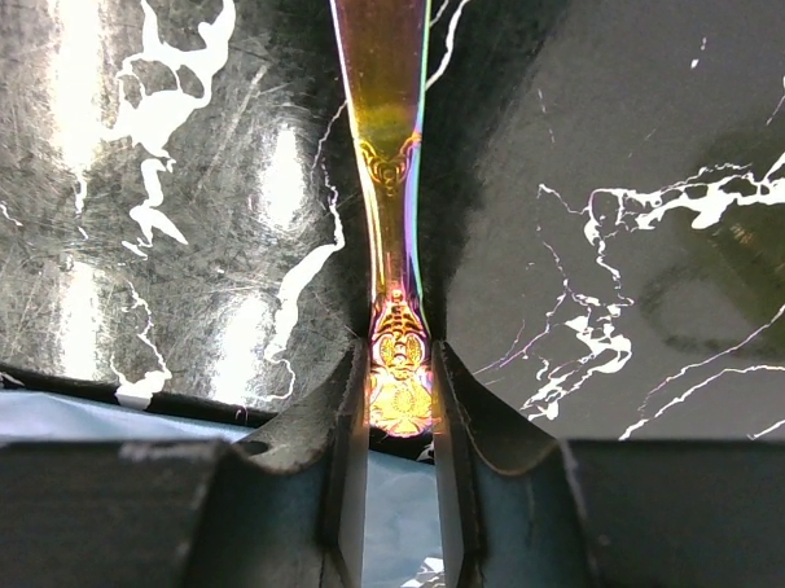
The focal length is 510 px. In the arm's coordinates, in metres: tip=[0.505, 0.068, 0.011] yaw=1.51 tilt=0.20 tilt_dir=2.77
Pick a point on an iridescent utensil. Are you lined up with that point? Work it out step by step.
Iridescent utensil: pixel (380, 1)
Spot straight below the gripper: (400, 348)
Offset right in the picture ~ -0.003 m
Offset up in the picture ~ 0.092 m
Picture right, in the arm's axes = (cos(yaw), sin(yaw)) = (cos(1.51), sin(1.51)) = (0.061, 0.998)
Picture up, in the arm's axes = (-sin(yaw), cos(yaw)) = (-0.998, 0.061)
Move = offset right * picture right + offset up * picture up = -0.003 * (0.061, 0.998) + 0.092 * (-0.998, 0.061) = (-0.092, 0.003) m
New position = tip + move = (0.505, 0.068) + (-0.092, 0.003) = (0.413, 0.071) m
Distance to move = sqrt((-0.092)**2 + 0.003**2) = 0.092 m
Lined up (within 0.02 m)? 0.092 >= 0.02, so no
